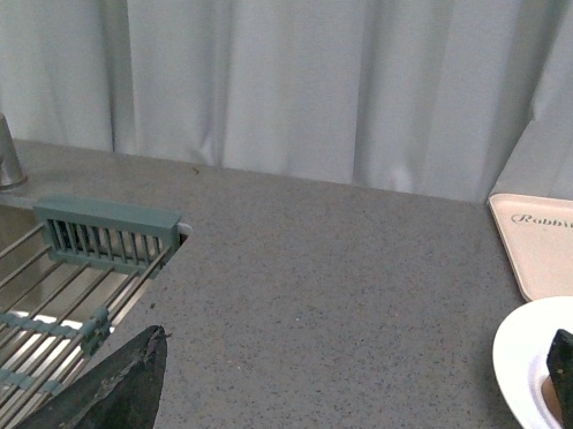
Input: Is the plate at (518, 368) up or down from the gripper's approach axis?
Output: Go down.
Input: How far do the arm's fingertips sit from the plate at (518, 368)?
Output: Estimated at 32.4 centimeters.
